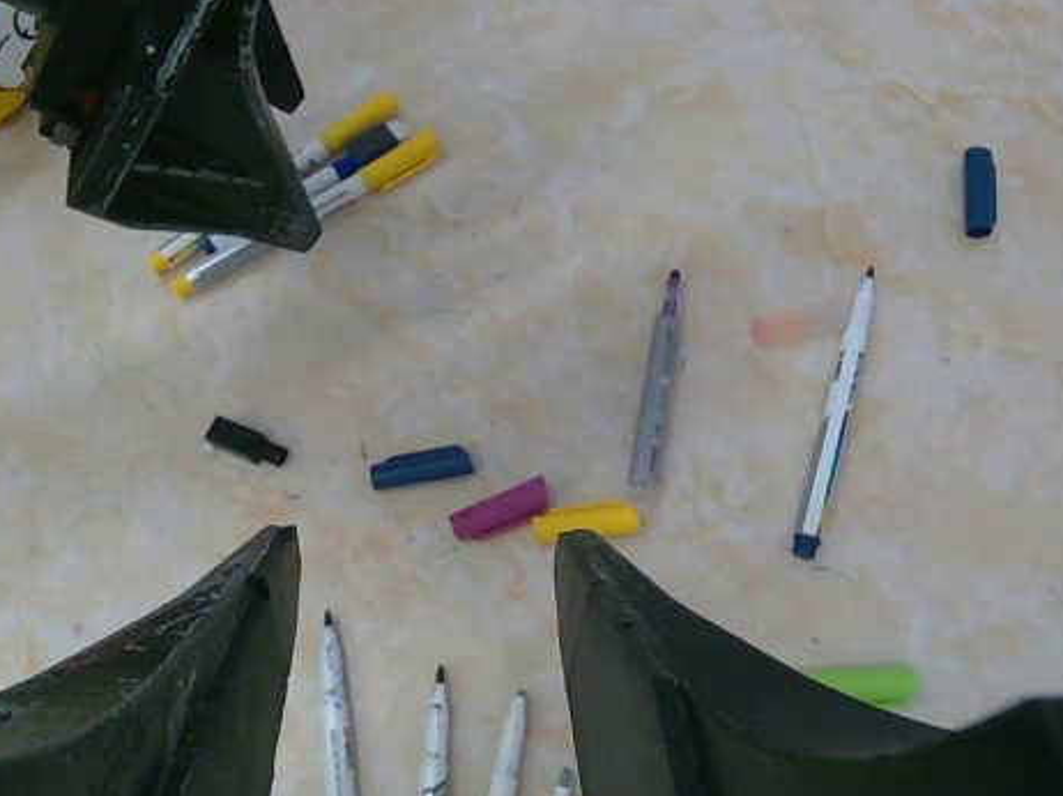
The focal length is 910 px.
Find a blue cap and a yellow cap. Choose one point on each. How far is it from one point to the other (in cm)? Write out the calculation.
Blue cap: at (436, 463), depth ~ 36.8 cm
Yellow cap: at (385, 104), depth ~ 43.3 cm
Gap in the image plane ~ 17.1 cm
Depth gap = 43.3 - 36.8 = 6.5 cm
Total distance = sqrt(gap in the image plane**2 + depth gap**2) = sqrt(17.1**2 + 6.5**2) = 18.3 cm
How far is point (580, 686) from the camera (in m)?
0.123
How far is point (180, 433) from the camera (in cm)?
39.2
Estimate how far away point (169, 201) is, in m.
0.287
